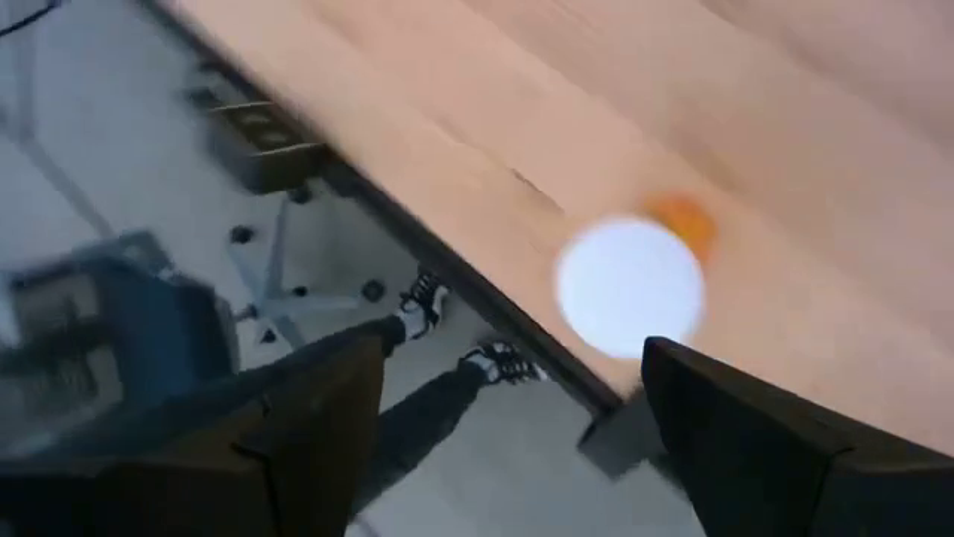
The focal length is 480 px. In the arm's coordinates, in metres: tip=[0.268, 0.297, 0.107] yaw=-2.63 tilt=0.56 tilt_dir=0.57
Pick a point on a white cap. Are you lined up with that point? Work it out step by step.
White cap: at (631, 285)
Where the gripper would land: (594, 278)
Error right in the picture ≈ 0.010 m
Error up in the picture ≈ 0.000 m
Picture right, in the arm's axes = (cos(yaw), sin(yaw)) = (cos(-2.63), sin(-2.63)) = (-0.872, -0.490)
Picture up, in the arm's axes = (-sin(yaw), cos(yaw)) = (0.490, -0.872)
Move = error right × picture right + error up × picture up = 0.010 × (-0.872, -0.490) + 0.000 × (0.490, -0.872) = (-0.009, -0.005) m
Target = tip + move = (0.268, 0.297) + (-0.009, -0.005) = (0.259, 0.292) m
Distance to move = √((-0.009)² + (-0.005)²) = 0.010 m
Lined up (within 0.02 m)? 0.010 < 0.02, so yes
